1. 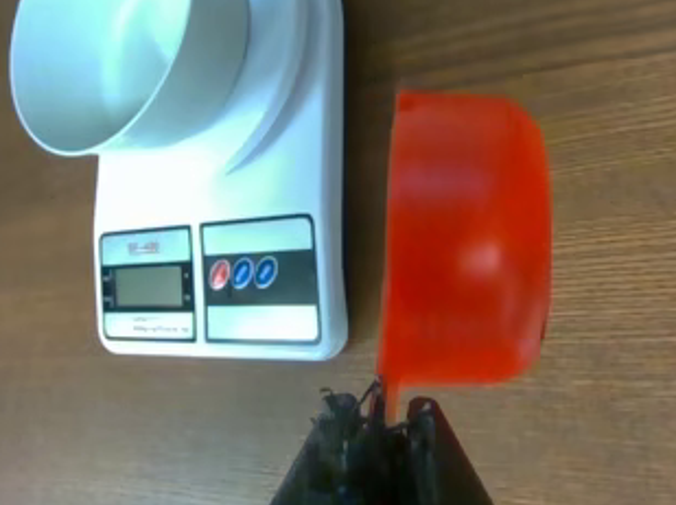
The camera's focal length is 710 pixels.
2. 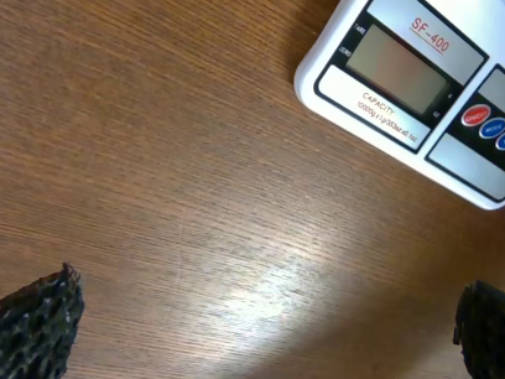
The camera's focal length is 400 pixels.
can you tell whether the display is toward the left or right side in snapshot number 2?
Right
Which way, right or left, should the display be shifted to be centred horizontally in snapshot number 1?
Right
